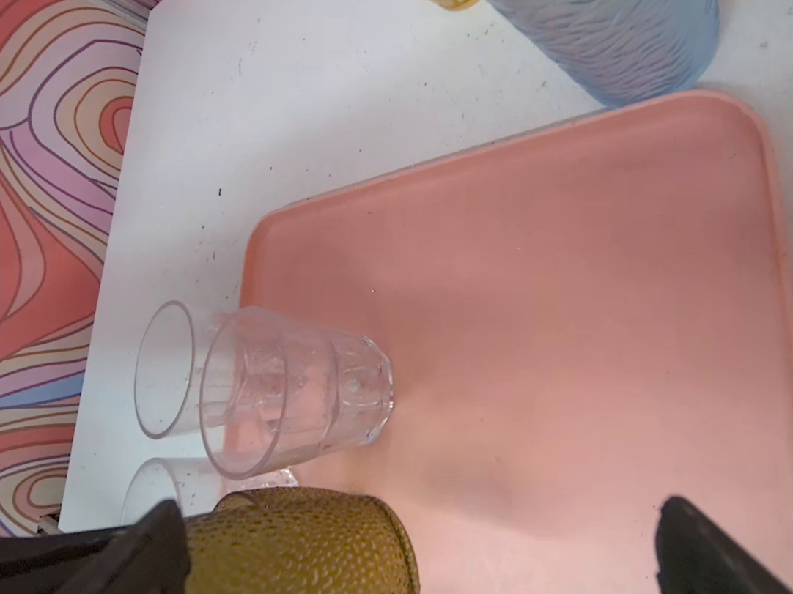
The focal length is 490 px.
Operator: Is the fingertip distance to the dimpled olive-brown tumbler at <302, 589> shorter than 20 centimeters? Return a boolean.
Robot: True
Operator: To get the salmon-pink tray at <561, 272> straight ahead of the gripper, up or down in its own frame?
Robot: To aim directly at the salmon-pink tray at <561, 272>, the end effector must shift, in its own frame, down.
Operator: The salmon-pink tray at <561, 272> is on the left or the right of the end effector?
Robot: It's right for the salmon-pink tray at <561, 272>.
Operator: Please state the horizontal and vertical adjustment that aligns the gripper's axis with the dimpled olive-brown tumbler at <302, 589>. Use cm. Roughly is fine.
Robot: The gripper should go 4 centimeters left and 8 centimeters down.
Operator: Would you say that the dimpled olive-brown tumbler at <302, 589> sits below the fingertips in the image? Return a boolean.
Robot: True.
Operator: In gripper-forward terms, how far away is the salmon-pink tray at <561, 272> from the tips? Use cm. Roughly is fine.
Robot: The salmon-pink tray at <561, 272>: 17 centimeters.
